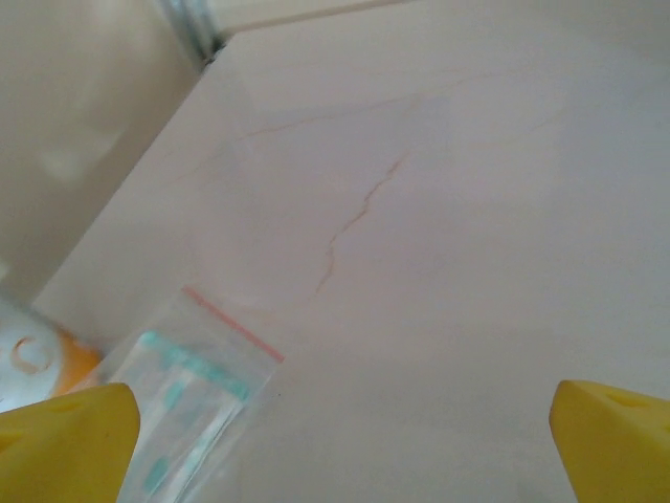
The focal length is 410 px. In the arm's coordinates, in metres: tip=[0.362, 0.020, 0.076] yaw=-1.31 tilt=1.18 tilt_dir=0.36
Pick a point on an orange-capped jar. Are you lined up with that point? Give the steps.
Orange-capped jar: at (42, 362)
Where the gripper would land, going straight down: (385, 473)
Error right in the picture: about -0.129 m
Error up in the picture: about 0.039 m
Picture right, in the arm's axes = (cos(yaw), sin(yaw)) = (cos(-1.31), sin(-1.31)) = (0.258, -0.966)
Picture up, in the arm's axes = (-sin(yaw), cos(yaw)) = (0.966, 0.258)
Move = error right * picture right + error up * picture up = -0.129 * (0.258, -0.966) + 0.039 * (0.966, 0.258) = (0.004, 0.135) m
Goal = tip + move = (0.362, 0.020) + (0.004, 0.135) = (0.366, 0.155) m
Distance to move = sqrt(0.004^2 + 0.135^2) = 0.135 m
Lined up (within 0.02 m)? 0.135 >= 0.02, so no
